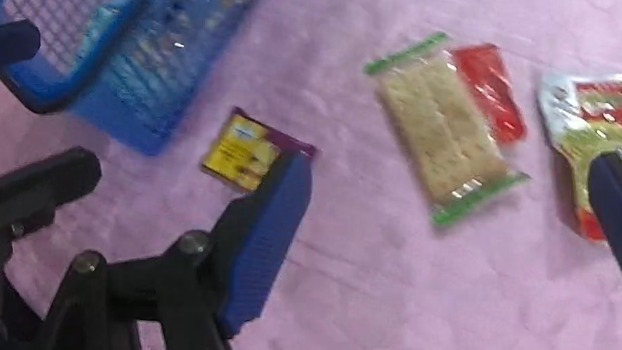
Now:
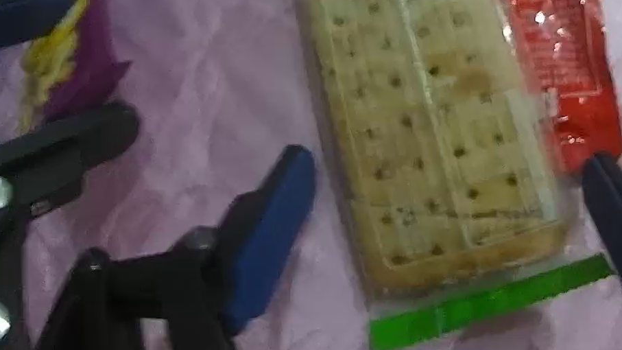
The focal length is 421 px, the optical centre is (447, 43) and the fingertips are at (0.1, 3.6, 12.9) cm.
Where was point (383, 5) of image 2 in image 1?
[418, 91]
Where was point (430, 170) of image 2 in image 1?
[447, 148]
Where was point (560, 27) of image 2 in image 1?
[492, 90]
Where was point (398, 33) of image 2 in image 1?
[426, 102]
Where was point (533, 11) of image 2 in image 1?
[479, 85]
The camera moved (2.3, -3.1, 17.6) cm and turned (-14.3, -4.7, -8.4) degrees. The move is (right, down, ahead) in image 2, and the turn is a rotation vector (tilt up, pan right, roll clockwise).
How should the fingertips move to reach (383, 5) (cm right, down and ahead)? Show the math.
Same point in image 1: (418, 91)
Lens distortion: small
Without the rotation = (418, 91) rotated by (14.3, 4.7, 8.4) degrees = (454, -17)
Parallax in x = 454 - 383 = 71 px
Pixels from centre = 454 - 447 = 7 px
Depth = (focal length · move right - pixels from centre · move ahead) / parallax = (421 · 2.3 - 7 · 17.6) / 71 = (968.3 - 123.2) / 71 = 845.1 / 71 = 11.9 cm
Right of the camera = (x - centre x) · depth / focal length = (383 - 447) · 11.9 / 421 = -1.8 cm
Down from the camera = (y - centre y) · depth / focal length = (5 - 43) · 11.9 / 421 = -1.1 cm
From the fingertips = (right, down, depth) - fingertips = (-1.8, -1.1, 11.9) - (0.1, 3.6, 12.9) = (-1.9, -4.7, -1.0) cm
Would closing now pinch that exact spot? no
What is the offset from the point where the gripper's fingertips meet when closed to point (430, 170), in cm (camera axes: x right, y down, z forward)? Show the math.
Same point in image 1: (447, 148)
Lens distortion: small
Without the rotation = (447, 148) rotated by (14.3, 4.7, 8.4) degrees = (474, 43)
Parallax in y = 43 - 170 = -127 px
Pixels from centre = 43 - 43 = 0 px
Depth = (focal length · move down - pixels from centre · move ahead) / parallax = (421 · (-3.1) - 0 · 17.6) / (-127) = (-1305.1 - 0) / (-127) = -1305.1 / (-127) = 10.3 cm
Right of the camera = (x - centre x) · depth / focal length = (430 - 447) · 10.3 / 421 = -0.4 cm
Down from the camera = (y - centre y) · depth / focal length = (170 - 43) · 10.3 / 421 = 3.1 cm
From the fingertips = (right, down, depth) - fingertips = (-0.4, 3.1, 10.3) - (0.1, 3.6, 12.9) = (-0.5, -0.5, -2.6) cm
Would closing now pinch that exact spot? maybe
